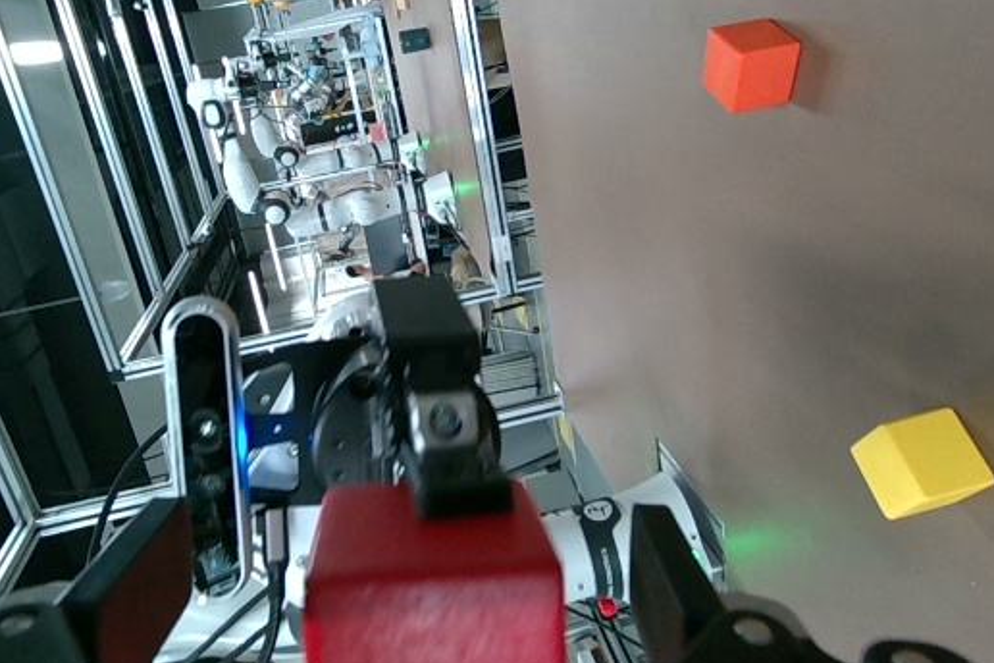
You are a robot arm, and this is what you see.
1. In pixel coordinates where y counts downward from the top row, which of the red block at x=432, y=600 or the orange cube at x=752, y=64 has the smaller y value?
the orange cube
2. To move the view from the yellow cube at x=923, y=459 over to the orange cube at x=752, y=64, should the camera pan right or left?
left
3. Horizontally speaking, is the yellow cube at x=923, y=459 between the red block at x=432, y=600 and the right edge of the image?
yes
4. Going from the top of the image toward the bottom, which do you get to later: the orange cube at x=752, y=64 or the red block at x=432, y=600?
the red block
